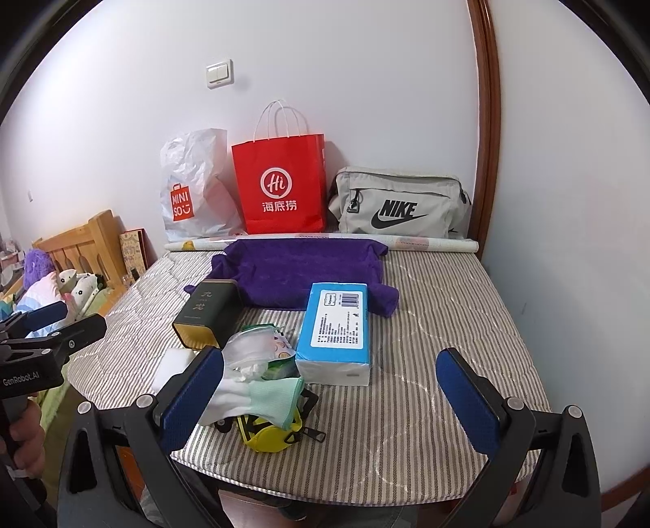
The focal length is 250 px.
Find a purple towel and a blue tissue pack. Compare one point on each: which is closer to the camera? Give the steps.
Purple towel: at (274, 272), depth: about 53.5 cm
Blue tissue pack: at (332, 351), depth: about 29.0 cm
Compare the depths: 29.0 < 53.5
Closer: blue tissue pack
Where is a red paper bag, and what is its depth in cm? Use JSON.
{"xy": [280, 173], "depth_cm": 59.3}
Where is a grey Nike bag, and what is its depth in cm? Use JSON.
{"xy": [375, 202], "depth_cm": 59.5}
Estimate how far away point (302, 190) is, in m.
0.617
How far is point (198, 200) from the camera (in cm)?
58.0
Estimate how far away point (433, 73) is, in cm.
49.8
